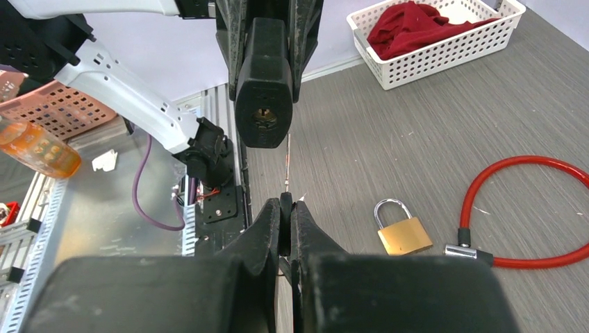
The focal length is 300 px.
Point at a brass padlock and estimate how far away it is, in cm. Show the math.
Position in the image: (403, 236)
Edges: (379, 237), (416, 218)
Size in pixels = √((416 − 379)² + (237 − 218)²) = 42 px
True size ≈ 6.6 cm
Depth = focal length × true size ÷ size in pixels = 300 × 6.6 ÷ 42 = 47.1 cm
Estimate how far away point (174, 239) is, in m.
0.583
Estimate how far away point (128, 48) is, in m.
0.696
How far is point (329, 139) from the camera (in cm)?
62.2
